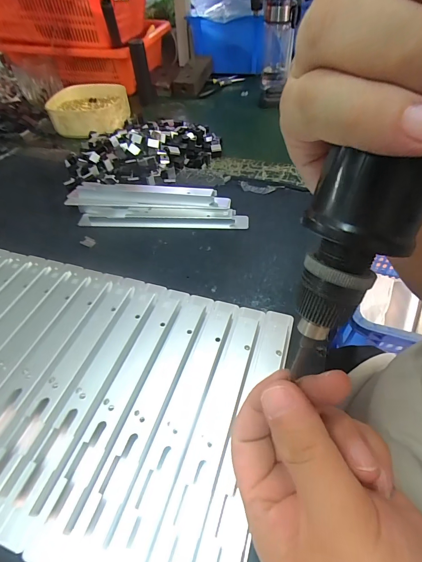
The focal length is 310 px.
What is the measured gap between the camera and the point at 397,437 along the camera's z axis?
0.696ft

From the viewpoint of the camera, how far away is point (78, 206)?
0.41 meters

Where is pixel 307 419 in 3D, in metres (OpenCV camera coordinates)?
(0.043, 0.062, 0.138)

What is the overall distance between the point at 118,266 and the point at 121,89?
1.596 ft

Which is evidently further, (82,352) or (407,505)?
(82,352)

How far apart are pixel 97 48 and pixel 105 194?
0.44 metres

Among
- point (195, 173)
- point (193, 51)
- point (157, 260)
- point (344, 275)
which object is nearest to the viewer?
point (344, 275)

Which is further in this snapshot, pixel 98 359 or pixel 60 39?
pixel 60 39

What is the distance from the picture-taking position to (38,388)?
24.3cm

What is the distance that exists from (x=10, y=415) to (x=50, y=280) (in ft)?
0.44

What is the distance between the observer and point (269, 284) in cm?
32.1

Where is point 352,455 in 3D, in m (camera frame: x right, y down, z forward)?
(0.065, 0.081, 0.142)

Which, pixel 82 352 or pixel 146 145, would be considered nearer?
pixel 82 352

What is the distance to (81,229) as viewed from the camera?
1.295ft

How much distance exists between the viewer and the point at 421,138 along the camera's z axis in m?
0.08

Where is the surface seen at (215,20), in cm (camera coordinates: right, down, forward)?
(1.1, -58.5, 69.0)

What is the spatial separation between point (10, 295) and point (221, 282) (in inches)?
8.39

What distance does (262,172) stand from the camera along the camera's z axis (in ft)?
1.57

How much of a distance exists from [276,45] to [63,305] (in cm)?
83.5

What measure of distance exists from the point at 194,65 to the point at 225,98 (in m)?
0.12

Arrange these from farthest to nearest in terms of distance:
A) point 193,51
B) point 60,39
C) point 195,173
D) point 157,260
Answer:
point 193,51, point 60,39, point 195,173, point 157,260

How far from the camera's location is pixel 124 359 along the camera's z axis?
0.851 feet

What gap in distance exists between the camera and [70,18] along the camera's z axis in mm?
606
